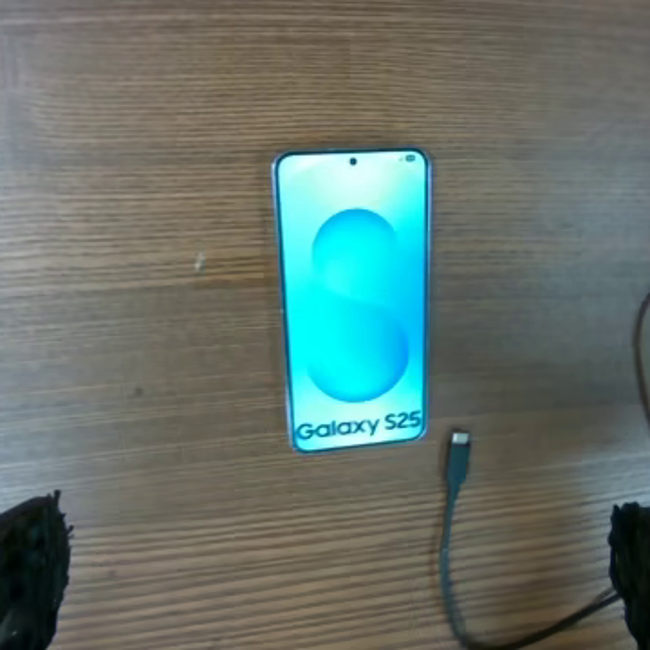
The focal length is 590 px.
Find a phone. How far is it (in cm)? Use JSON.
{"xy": [352, 195], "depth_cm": 26.1}
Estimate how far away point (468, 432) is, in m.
0.32
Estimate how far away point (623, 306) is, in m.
0.32
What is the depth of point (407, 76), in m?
0.26
